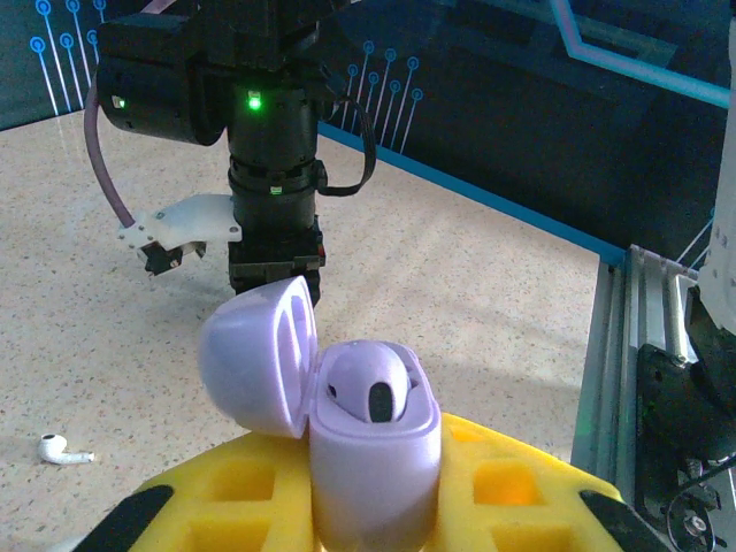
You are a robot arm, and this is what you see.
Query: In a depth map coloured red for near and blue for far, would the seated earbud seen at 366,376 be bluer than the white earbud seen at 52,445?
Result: no
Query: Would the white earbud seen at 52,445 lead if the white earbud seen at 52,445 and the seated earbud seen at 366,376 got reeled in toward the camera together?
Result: no
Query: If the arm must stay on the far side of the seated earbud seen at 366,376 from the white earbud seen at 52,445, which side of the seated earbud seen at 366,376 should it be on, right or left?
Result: right
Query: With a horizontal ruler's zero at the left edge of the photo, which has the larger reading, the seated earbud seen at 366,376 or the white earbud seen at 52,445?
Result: the seated earbud
